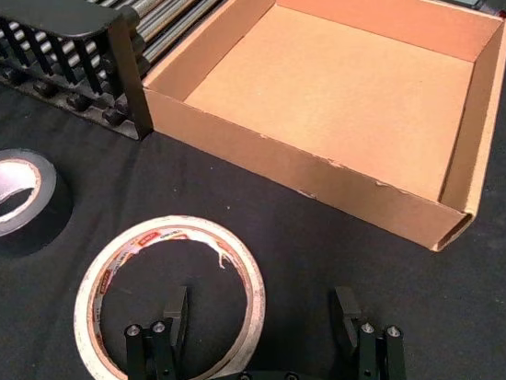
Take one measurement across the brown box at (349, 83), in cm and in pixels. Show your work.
Real span ≈ 20.4 cm
Edge pixels: (205, 21), (490, 144)
Span in pixels = √((490 - 205)² + (144 - 21)²) = 310 px
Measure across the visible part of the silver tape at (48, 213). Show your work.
Real span ≈ 6.3 cm
Edge pixels: (12, 148), (12, 258)
Span in pixels = 258 - 148 = 110 px
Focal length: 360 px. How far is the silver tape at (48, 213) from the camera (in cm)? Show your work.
Distance = focal length · real span / span in pixels = 360 · 6.3 / 110 = 20.6 cm
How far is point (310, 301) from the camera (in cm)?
18.5
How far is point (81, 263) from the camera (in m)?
0.194
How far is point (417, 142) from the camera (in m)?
0.251
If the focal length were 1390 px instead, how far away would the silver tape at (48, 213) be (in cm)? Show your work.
Distance = focal length · real span / span in pixels = 1390 · 6.3 / 110 = 79.6 cm
